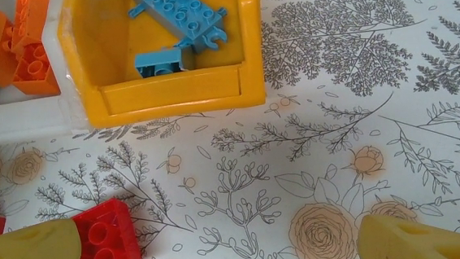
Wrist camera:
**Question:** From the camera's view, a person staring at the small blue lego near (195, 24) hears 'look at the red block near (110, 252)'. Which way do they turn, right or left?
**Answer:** left

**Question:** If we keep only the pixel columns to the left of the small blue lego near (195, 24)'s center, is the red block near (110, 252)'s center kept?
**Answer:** yes

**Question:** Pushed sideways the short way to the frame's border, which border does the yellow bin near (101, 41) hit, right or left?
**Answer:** left

